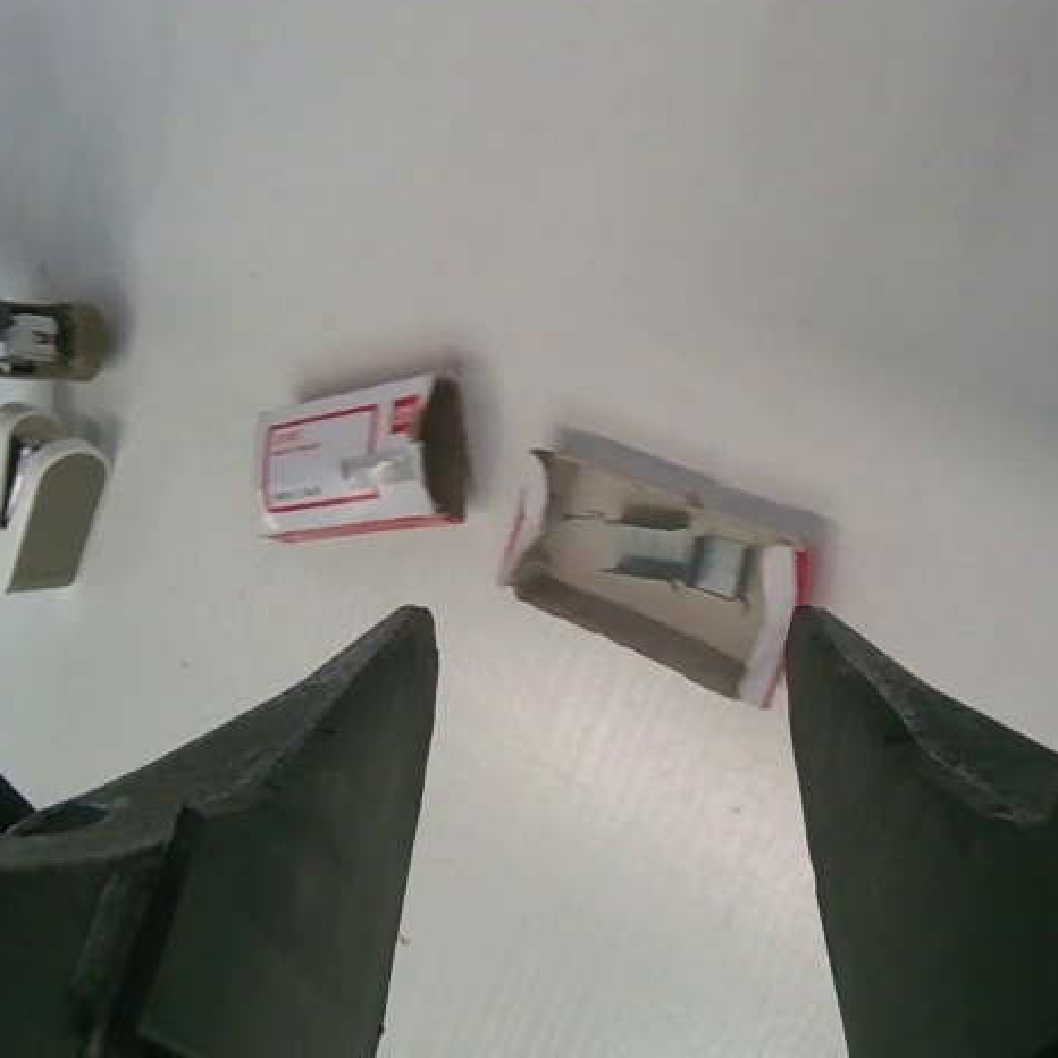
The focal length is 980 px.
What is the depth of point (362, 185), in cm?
28.2
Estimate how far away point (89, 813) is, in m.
0.074
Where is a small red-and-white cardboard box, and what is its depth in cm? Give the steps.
Location: (362, 450)
Opposite edges: (353, 393), (369, 533)
Size in the image = sqrt((369 - 353)^2 + (533 - 393)^2) = 141 px
Physical size ≈ 3.9 cm
Depth = focal length * physical size / size in the image = 980 * 3.9 / 141 = 27.1 cm
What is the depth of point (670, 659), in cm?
23.1
